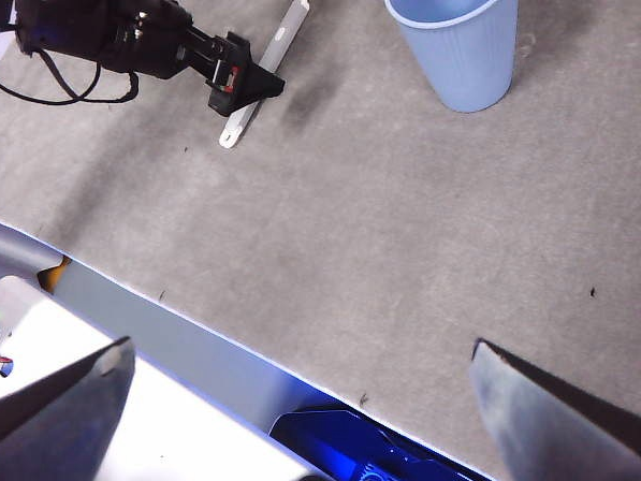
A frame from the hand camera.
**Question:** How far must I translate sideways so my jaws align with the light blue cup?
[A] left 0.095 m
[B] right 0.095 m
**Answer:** B

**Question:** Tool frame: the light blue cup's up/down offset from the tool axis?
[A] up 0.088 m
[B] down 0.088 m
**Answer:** A

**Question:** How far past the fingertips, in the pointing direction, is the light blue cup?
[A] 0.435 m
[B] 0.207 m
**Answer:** B

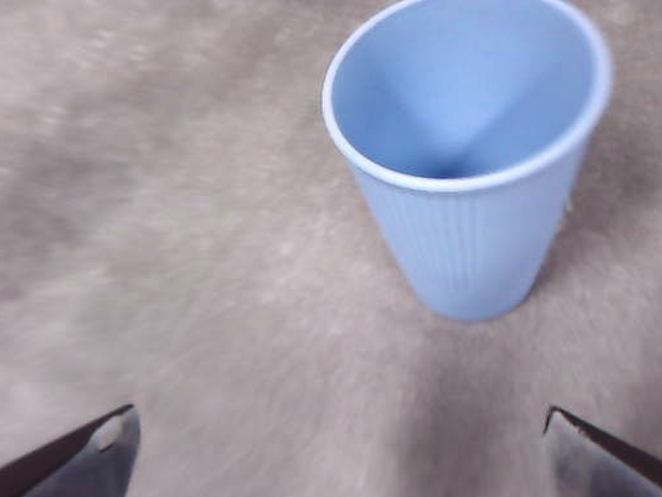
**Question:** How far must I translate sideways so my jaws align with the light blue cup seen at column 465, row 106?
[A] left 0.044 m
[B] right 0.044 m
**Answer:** B

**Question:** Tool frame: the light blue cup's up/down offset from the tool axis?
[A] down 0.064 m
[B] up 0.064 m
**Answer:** B

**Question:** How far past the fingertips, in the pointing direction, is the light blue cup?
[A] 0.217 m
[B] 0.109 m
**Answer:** B

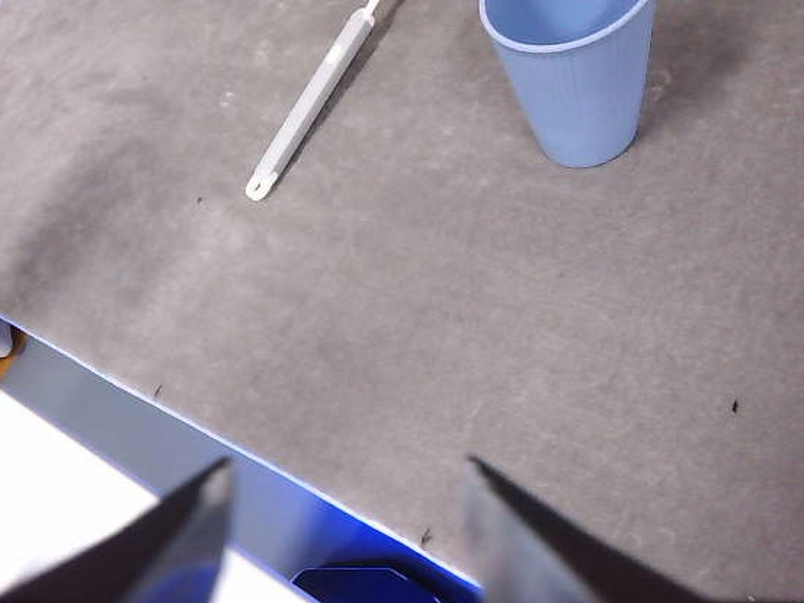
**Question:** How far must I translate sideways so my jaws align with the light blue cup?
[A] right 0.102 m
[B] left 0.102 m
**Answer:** A

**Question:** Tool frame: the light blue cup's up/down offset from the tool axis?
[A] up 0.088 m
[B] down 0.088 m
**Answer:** A

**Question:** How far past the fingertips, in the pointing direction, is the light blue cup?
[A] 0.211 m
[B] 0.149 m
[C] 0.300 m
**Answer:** A

